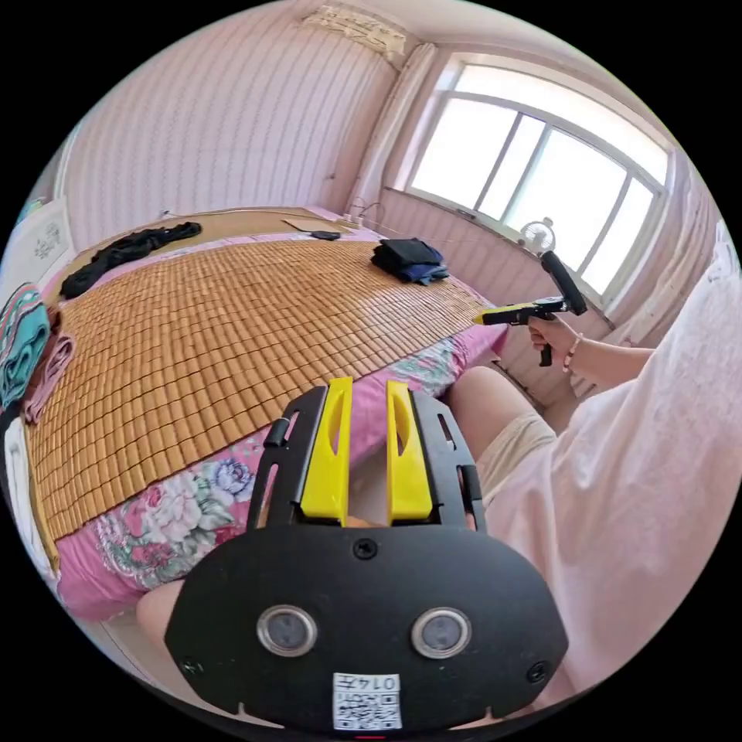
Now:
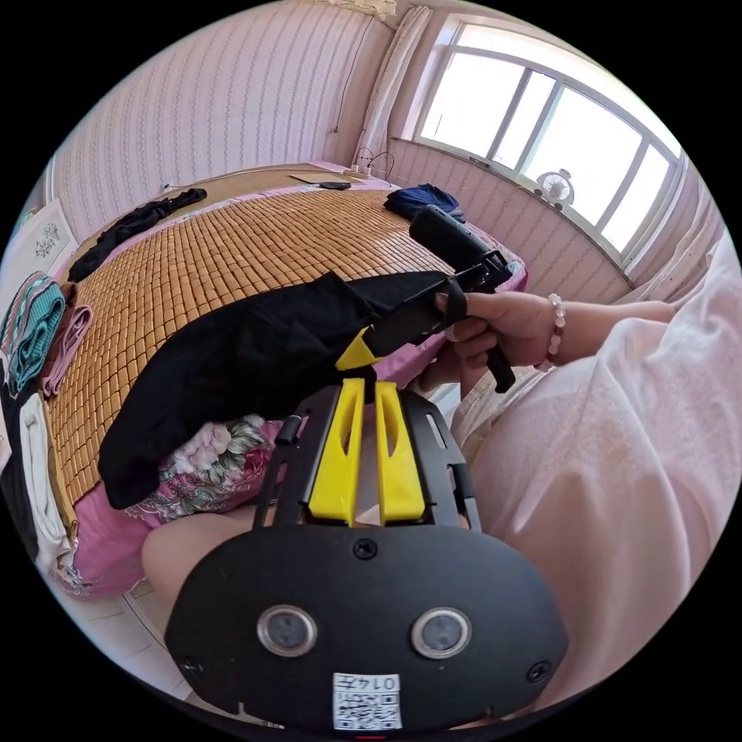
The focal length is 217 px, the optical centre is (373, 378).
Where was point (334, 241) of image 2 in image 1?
[317, 299]
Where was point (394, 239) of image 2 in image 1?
[377, 298]
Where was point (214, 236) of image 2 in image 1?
[201, 281]
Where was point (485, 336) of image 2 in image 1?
moved
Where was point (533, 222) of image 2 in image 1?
[515, 273]
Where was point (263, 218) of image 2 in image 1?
[250, 267]
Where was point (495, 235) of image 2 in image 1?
[476, 287]
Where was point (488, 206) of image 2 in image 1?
[471, 259]
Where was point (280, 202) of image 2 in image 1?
[270, 250]
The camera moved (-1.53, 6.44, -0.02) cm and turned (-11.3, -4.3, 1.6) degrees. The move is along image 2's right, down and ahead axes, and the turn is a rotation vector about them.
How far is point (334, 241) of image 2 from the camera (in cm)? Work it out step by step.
Same point in image 1: (317, 299)
Lens distortion: too large to triangulate
Estimated depth ≈ 60.1 cm
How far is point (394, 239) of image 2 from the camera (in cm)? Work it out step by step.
Same point in image 1: (377, 298)
Lens distortion: too large to triangulate
Estimated depth ≈ 68.9 cm
